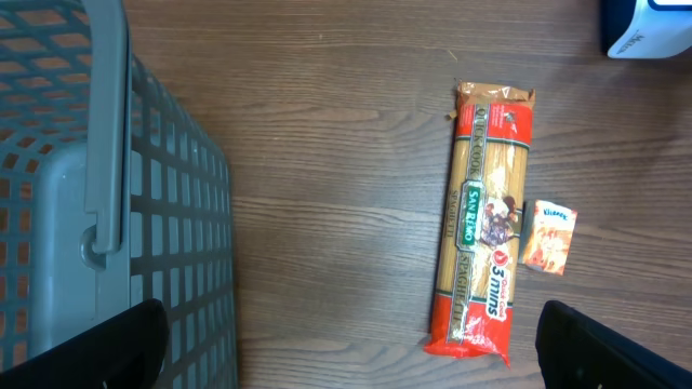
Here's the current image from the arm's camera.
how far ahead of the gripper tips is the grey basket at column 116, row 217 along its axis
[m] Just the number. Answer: 0.072
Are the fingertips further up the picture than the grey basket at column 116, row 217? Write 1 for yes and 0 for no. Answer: 0
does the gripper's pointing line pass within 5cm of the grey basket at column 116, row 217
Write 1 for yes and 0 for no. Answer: 0
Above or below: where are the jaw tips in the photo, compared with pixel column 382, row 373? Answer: above
